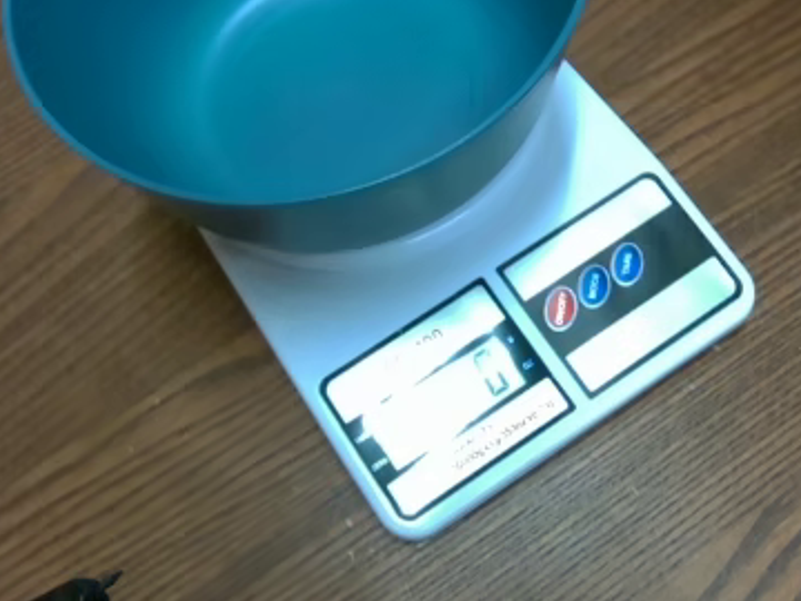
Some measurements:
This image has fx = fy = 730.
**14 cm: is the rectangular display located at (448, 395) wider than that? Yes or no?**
No.

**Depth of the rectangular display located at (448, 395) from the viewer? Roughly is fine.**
Around 24 cm.

